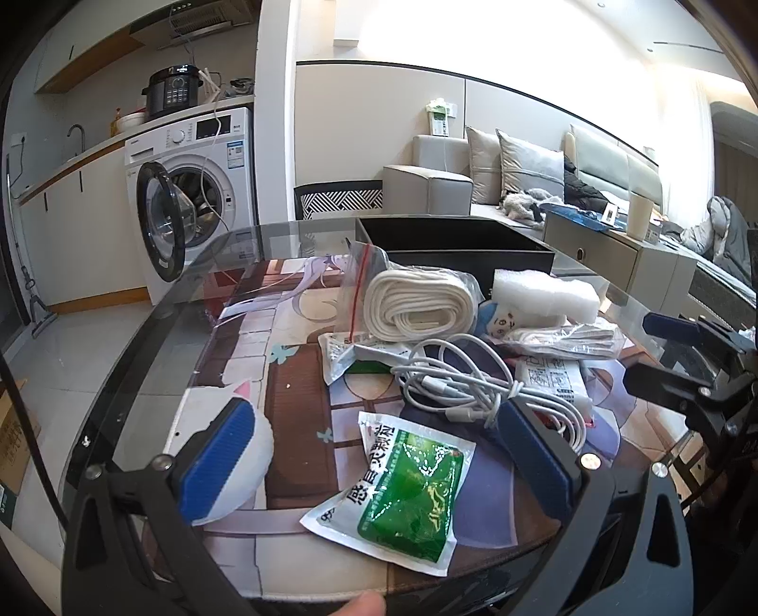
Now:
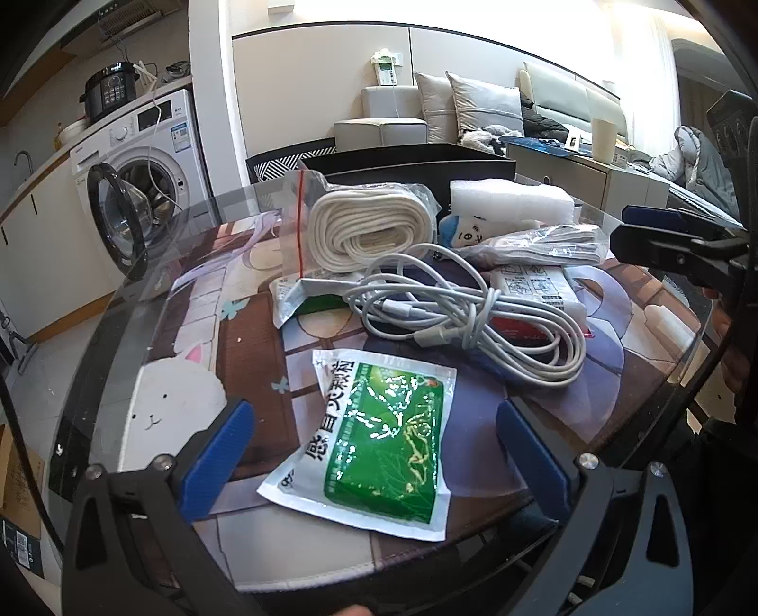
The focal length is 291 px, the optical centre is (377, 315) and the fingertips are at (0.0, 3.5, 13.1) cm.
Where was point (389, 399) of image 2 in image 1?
[421, 463]
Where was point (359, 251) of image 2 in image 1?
[407, 326]
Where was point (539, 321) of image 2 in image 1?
[551, 412]
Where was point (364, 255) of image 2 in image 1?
[411, 330]
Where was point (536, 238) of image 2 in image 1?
[561, 336]
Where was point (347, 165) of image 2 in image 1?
[400, 232]
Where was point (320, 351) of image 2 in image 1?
[365, 413]
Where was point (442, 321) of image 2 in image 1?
[470, 402]
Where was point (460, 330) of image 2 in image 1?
[485, 413]
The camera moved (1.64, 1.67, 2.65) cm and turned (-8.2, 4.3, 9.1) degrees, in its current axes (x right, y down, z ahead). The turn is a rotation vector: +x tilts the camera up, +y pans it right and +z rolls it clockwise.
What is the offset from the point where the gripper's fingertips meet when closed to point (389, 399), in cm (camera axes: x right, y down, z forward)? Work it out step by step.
Same point in image 1: (421, 463)
Lens distortion: too large to triangulate
Estimated depth ≈ 11.7 cm
Right of the camera = (x - centre x) * depth / focal length = (389 - 377) * 11.7 / 291 = 0.5 cm
Down from the camera = (y - centre y) * depth / focal length = (399 - 315) * 11.7 / 291 = 3.4 cm
From the fingertips = (right, down, depth) - fingertips = (0.5, 3.4, 11.7) - (0.0, 3.5, 13.1) = (0.5, -0.1, -1.4) cm
Between the fingers? yes
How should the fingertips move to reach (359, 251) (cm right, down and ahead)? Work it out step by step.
Same point in image 1: (407, 326)
Lens distortion: small
With the camera's turn undone = (407, 326) rotated by (8.2, -4.3, -9.1) degrees = (383, 281)
Shift in y = 281 - 251 = 30 px
Pixels from centre = 281 - 315 = -34 px
Depth = (focal length * move down - pixels from centre * move ahead) / shift = (291 * 1.67 - (-34) * 2.65) / 30 = (485.97 - (-90.1)) / 30 = 576.07 / 30 = 19.2 cm
Right of the camera = (x - centre x) * depth / focal length = (359 - 377) * 19.2 / 291 = -1.2 cm
Down from the camera = (y - centre y) * depth / focal length = (251 - 315) * 19.2 / 291 = -4.2 cm
From the fingertips = (right, down, depth) - fingertips = (-1.2, -4.2, 19.2) - (0.0, 3.5, 13.1) = (-1.2, -7.7, 6.1) cm
Between the fingers? no
